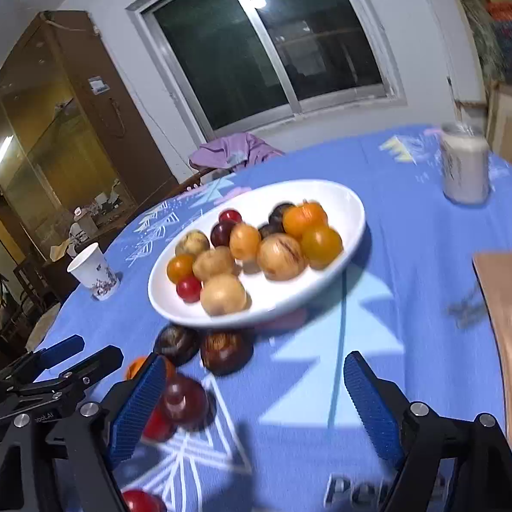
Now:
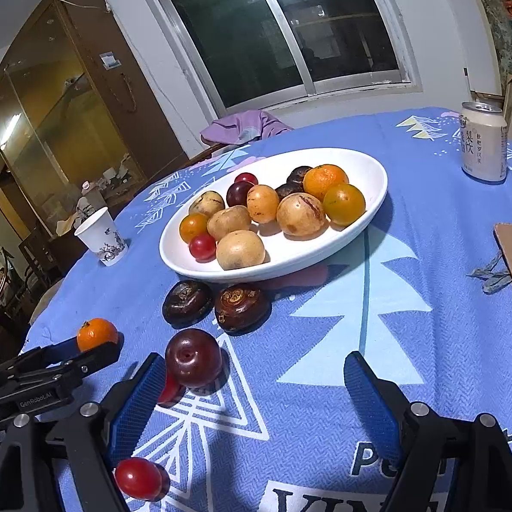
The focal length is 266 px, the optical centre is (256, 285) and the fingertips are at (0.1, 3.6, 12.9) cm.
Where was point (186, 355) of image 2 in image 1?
[176, 399]
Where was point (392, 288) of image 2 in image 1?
[367, 329]
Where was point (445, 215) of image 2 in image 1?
[424, 247]
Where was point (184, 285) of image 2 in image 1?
[172, 328]
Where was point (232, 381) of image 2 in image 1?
[218, 419]
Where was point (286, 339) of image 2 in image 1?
[267, 381]
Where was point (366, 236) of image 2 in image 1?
[344, 274]
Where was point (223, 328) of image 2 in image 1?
[209, 370]
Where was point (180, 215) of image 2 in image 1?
[167, 255]
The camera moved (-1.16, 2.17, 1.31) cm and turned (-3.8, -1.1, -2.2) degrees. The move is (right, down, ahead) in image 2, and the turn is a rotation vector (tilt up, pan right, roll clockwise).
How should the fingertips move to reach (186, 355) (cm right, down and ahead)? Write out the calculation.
In image 1: (176, 399)
Lens distortion: too large to triangulate
Estimated depth ≈ 16.0 cm
Right of the camera ≈ -4.4 cm
Down from the camera ≈ 4.4 cm
Offset = (right, down, depth) - fingertips = (-4.4, 4.4, 16.0) - (0.1, 3.6, 12.9) = (-4.5, 0.8, 3.1) cm
Between the fingers? no
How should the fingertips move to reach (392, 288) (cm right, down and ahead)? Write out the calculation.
In image 1: (367, 329)
Lens distortion: too large to triangulate
Estimated depth ≈ 17.3 cm
Right of the camera ≈ 9.8 cm
Down from the camera ≈ 0.2 cm
Offset = (right, down, depth) - fingertips = (9.8, 0.2, 17.3) - (0.1, 3.6, 12.9) = (9.7, -3.4, 4.4) cm
Between the fingers? no
